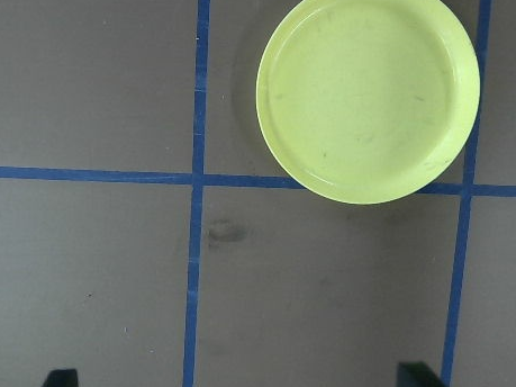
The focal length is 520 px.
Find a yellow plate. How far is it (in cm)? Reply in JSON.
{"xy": [368, 77], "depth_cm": 44.3}
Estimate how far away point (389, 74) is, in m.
0.443
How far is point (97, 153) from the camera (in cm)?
45.5
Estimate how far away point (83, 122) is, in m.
0.452
